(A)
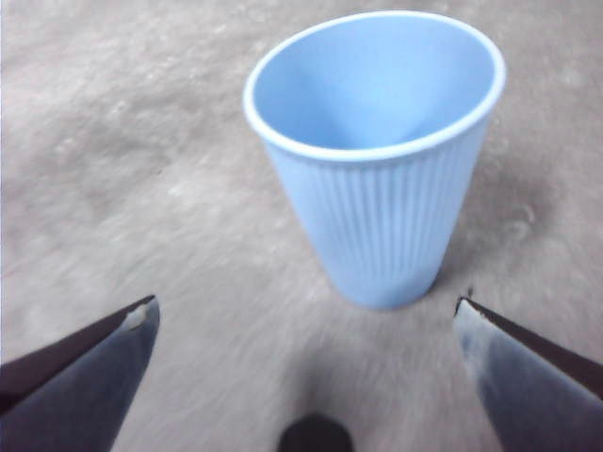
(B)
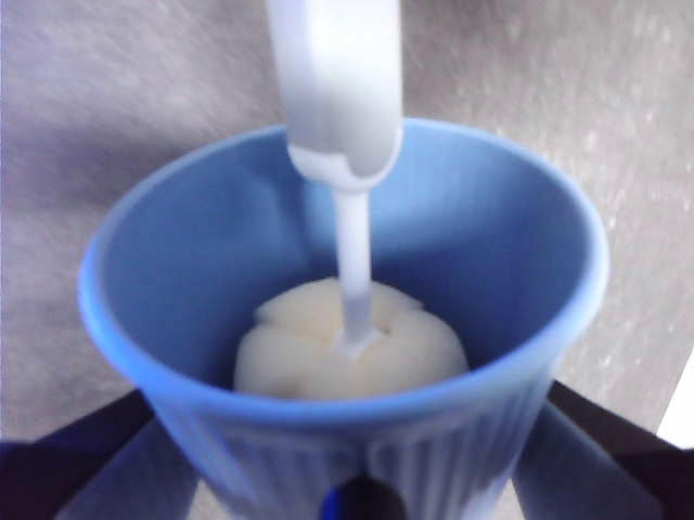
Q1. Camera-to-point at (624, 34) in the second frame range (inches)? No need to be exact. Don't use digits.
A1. eleven inches

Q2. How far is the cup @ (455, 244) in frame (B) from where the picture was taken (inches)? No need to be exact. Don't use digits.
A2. four inches

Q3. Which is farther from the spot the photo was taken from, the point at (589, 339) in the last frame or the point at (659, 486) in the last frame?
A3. the point at (589, 339) in the last frame

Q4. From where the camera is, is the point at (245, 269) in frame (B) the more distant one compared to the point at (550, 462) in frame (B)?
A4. yes

